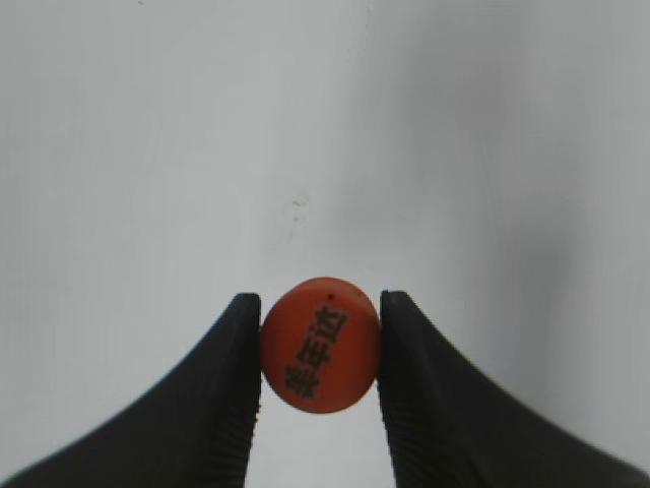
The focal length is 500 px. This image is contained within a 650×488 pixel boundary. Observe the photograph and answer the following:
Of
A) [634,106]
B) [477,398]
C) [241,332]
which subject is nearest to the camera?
[477,398]

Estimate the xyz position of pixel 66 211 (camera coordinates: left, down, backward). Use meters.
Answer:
(0.143, -0.008, -0.276)

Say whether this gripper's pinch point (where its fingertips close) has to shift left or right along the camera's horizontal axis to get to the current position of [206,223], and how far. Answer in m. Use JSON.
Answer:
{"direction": "left", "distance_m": 0.063}

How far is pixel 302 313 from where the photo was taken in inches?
4.38

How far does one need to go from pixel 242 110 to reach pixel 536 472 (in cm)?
23.3

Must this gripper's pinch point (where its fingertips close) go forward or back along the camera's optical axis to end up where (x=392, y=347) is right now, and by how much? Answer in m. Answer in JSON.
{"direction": "back", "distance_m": 0.021}

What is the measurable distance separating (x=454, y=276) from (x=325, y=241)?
2.63 inches

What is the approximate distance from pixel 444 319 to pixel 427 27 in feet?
0.476

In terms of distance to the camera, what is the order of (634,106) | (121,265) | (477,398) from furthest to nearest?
(121,265)
(634,106)
(477,398)

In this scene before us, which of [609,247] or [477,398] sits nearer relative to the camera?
[477,398]

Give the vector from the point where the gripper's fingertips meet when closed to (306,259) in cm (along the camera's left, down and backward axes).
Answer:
(1.0, -0.8, -13.7)

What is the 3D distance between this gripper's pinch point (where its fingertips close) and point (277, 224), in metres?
0.143

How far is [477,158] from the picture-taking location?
245 mm

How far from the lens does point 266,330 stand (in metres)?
0.115

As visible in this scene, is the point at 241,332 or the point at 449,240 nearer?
the point at 241,332

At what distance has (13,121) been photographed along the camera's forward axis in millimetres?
280

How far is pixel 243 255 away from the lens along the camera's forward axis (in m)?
0.262

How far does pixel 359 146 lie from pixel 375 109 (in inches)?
0.81

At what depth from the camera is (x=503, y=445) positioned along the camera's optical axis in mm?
63

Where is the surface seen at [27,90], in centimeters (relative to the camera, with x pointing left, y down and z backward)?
(16.6, -7.4, -27.8)

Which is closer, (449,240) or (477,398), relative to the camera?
(477,398)

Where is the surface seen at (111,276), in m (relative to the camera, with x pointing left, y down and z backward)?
(0.118, 0.027, -0.273)

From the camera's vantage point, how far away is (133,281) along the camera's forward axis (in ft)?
0.890

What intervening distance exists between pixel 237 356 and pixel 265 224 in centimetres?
17.3

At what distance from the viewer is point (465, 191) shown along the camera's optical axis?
24.6 cm

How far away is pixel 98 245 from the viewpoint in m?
0.274

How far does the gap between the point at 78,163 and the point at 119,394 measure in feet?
0.421
